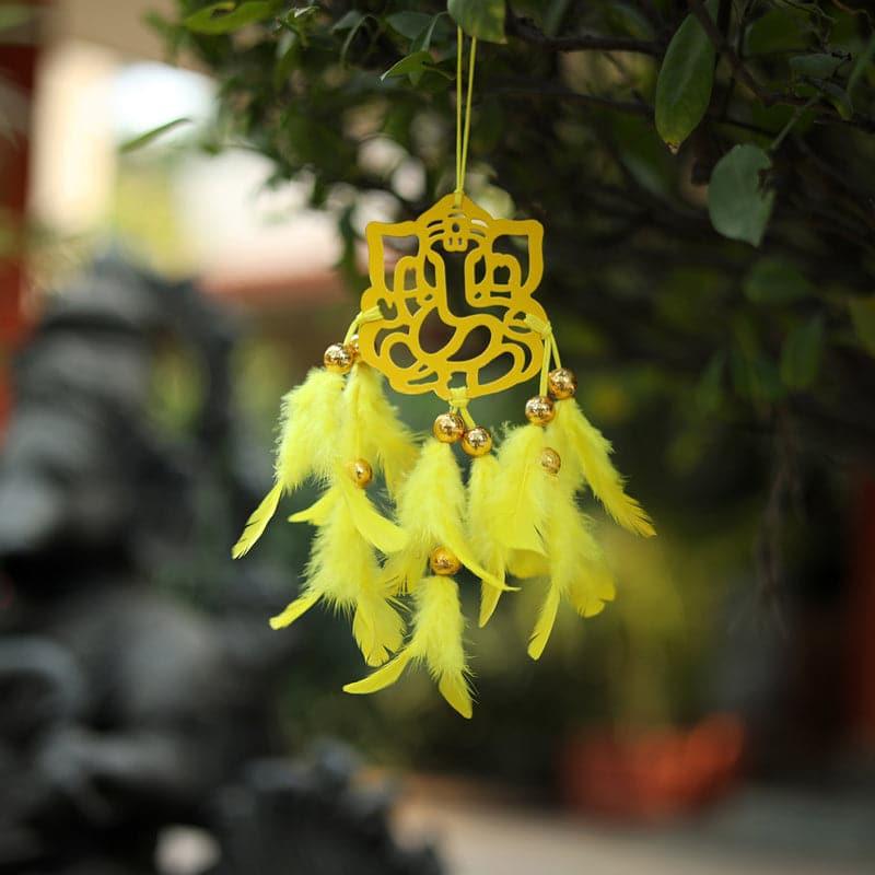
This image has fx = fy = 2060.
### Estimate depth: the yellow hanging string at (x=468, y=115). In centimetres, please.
83

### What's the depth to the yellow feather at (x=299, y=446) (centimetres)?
83

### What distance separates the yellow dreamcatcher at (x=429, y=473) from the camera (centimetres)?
83

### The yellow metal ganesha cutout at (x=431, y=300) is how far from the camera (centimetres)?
85

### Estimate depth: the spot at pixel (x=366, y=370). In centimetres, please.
86

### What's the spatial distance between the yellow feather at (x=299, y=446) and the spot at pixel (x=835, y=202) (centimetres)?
29

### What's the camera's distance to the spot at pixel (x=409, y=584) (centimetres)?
84

